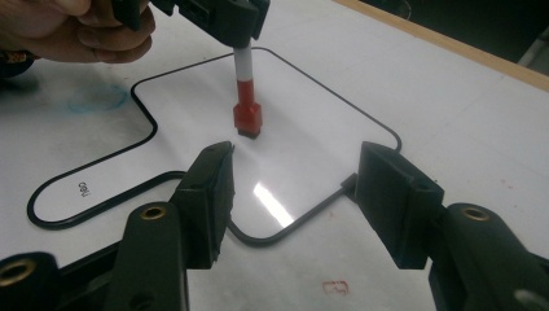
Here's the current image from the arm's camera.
Q1. So how far away from us is the marker located at 246,97 in this picture? [cm]
A1. 17.8

Q2. Need the camera-distance difference: pixel 317,289 minus pixel 190,205. [cm]
A2. 7.9

Q3. How far off is pixel 184,217 from whoever took this picture? [cm]
A3. 7.3

Q4. Taking depth into account, what's the distance between pixel 269,270 and pixel 190,205? [cm]
A4. 10.1

